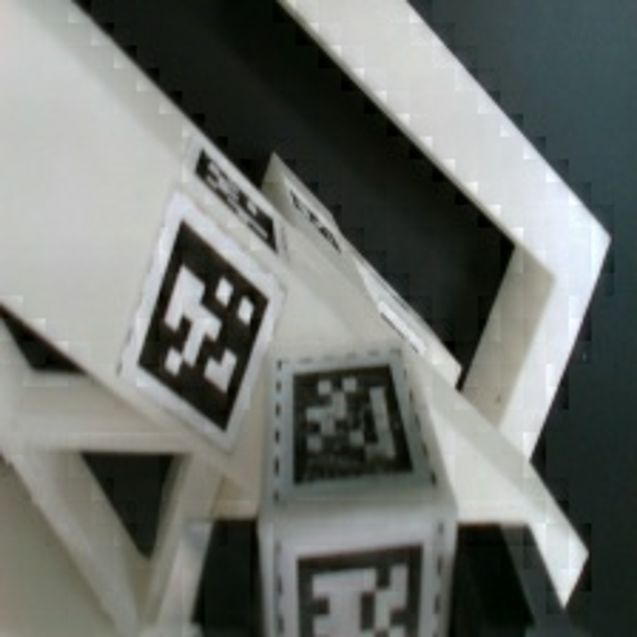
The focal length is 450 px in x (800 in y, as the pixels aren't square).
Is pixel (302, 132) more distant from the camera than 3 in? Answer: yes
Is pixel (487, 263) more distant from the camera than 5 in? Answer: yes
Is pixel (277, 260) more distant from the camera than 4.8 in? Answer: no
Is pixel (356, 98) more distant from the camera than 3.9 in? Answer: yes
Is pixel (575, 174) more distant from the camera than 10 in? Answer: no
Is pixel (388, 120) more distant from the camera than 4 in? Answer: yes
Could you tell me how far apart pixel (29, 550) and pixel (277, 260) really are (inches)? Just the number. Answer: 2.9
What depth does the camera see pixel (29, 550) at (inches)? Just the number. Answer: 4.2
